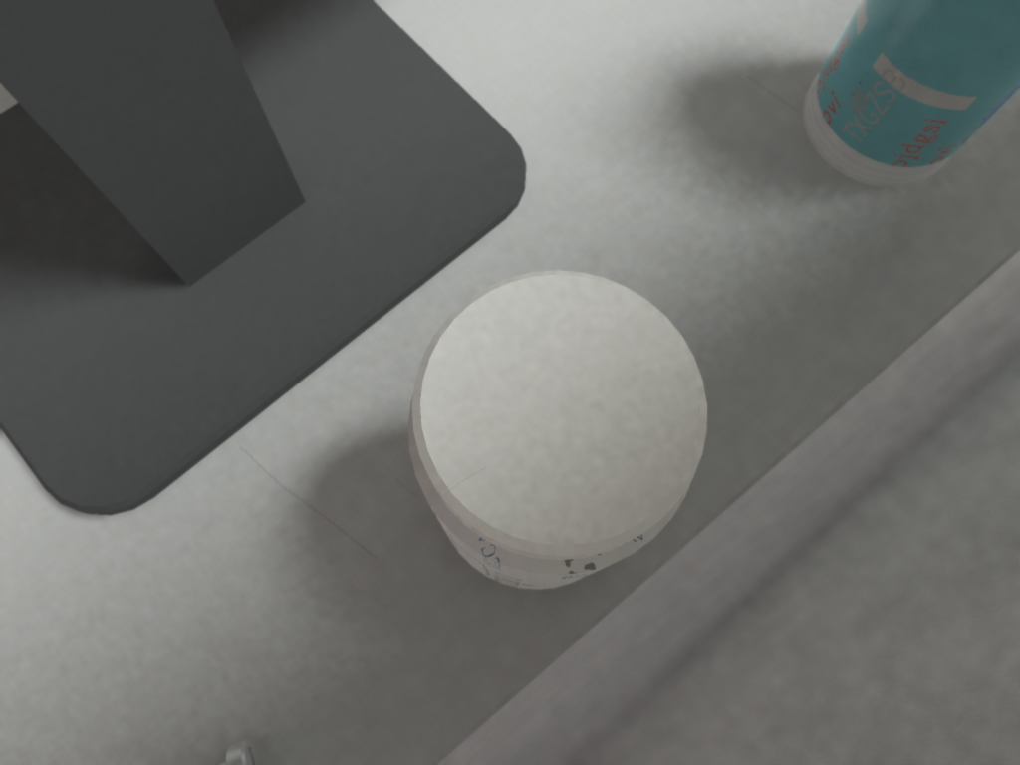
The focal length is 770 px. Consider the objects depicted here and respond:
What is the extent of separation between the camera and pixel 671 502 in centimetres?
16.1

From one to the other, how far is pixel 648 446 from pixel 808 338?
166 millimetres

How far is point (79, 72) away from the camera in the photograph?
7.59 inches

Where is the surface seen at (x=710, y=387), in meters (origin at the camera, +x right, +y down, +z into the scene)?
(0.077, 0.002, 0.294)

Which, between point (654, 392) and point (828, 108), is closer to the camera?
point (654, 392)

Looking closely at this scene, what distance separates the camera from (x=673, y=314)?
303 millimetres

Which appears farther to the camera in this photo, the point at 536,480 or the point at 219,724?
the point at 219,724

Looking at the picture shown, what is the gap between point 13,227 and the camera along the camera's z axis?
0.978 ft

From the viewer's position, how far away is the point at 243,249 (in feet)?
0.97

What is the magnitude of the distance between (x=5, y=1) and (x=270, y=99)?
153mm

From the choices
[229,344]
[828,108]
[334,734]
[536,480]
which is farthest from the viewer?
[828,108]

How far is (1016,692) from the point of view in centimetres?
11.0

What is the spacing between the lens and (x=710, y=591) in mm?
364

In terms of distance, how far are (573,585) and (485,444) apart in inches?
4.99

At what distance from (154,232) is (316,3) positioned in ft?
0.46

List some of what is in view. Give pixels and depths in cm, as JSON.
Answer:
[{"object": "jar", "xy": [555, 426], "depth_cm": 16.4}]

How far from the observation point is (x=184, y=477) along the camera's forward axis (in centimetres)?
28.1

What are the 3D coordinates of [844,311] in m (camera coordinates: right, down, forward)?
(0.132, -0.028, 0.305)
